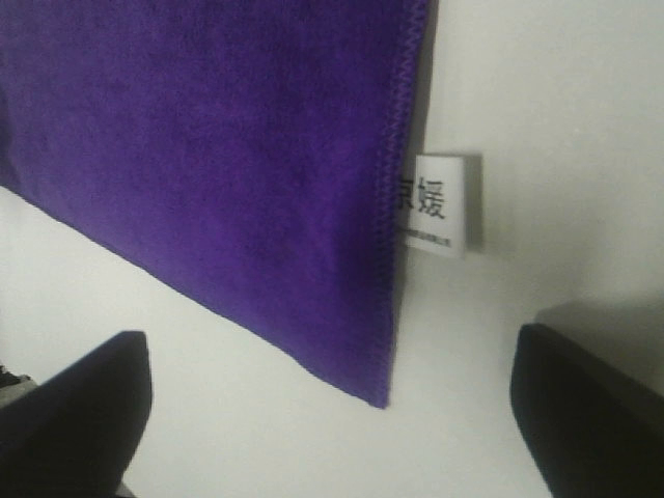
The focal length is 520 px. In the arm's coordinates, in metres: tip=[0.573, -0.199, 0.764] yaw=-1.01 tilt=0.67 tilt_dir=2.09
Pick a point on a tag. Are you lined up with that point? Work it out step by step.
Tag: at (434, 202)
Where the gripper would land if lowered vertically: (405, 311)
Offset right in the image ≈ 0.009 m
Offset up in the image ≈ 0.035 m
Image right, in the arm's axes = (cos(yaw), sin(yaw)) = (cos(-1.01), sin(-1.01)) = (0.532, -0.847)
Image up, in the arm's axes = (-sin(yaw), cos(yaw)) = (0.847, 0.532)
Move = offset right * image right + offset up * image up = 0.009 * (0.532, -0.847) + 0.035 * (0.847, 0.532) = (0.034, 0.011) m
Target = tip + move = (0.573, -0.199) + (0.034, 0.011) = (0.607, -0.188) m
Length of the move = sqrt(0.034^2 + 0.011^2) = 0.036 m
Lined up (within 0.02 m)? 0.036 >= 0.02, so no
